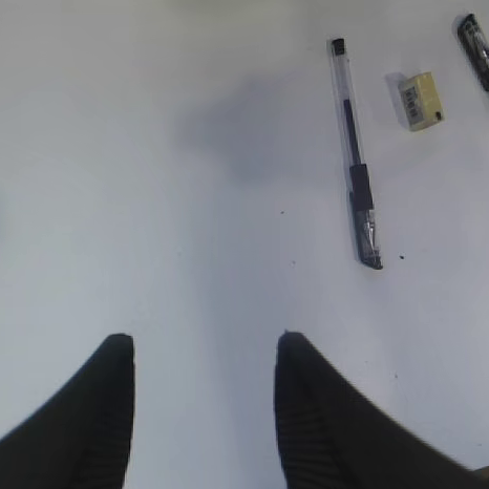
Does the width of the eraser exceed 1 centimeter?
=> yep
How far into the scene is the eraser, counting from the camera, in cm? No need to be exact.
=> 33 centimeters
